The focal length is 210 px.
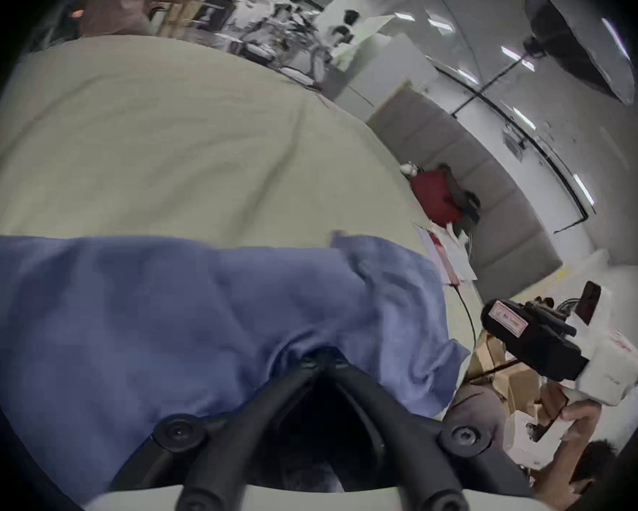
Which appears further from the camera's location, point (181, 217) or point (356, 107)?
point (356, 107)

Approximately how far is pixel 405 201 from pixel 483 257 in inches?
16.08

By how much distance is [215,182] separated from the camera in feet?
0.46

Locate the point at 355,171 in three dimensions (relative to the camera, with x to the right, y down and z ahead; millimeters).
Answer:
(64, -150, 349)

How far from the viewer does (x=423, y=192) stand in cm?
63.1

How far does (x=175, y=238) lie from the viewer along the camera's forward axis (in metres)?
0.10

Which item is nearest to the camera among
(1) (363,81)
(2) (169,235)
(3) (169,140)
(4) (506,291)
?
(2) (169,235)

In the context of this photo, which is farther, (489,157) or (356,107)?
(356,107)

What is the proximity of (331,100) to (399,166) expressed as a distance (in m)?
2.67

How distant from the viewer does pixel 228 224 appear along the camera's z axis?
0.13 m

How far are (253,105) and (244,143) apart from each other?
0.478 ft

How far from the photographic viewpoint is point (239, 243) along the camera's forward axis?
0.423 feet

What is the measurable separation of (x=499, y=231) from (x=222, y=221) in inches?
31.52

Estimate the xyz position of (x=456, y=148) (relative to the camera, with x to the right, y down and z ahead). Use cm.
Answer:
(54.2, -43.2, 63.3)

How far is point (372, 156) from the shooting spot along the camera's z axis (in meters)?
0.53

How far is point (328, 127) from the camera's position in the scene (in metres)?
0.43

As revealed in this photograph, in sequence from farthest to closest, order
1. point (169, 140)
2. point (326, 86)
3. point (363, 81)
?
1. point (326, 86)
2. point (363, 81)
3. point (169, 140)

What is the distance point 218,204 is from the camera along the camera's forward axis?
132mm

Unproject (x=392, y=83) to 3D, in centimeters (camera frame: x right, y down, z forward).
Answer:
(104.9, -252.3, 221.4)

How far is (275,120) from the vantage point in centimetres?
27.8

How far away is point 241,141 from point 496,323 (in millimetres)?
306

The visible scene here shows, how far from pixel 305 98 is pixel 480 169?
0.66 metres

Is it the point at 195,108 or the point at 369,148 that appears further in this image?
the point at 369,148
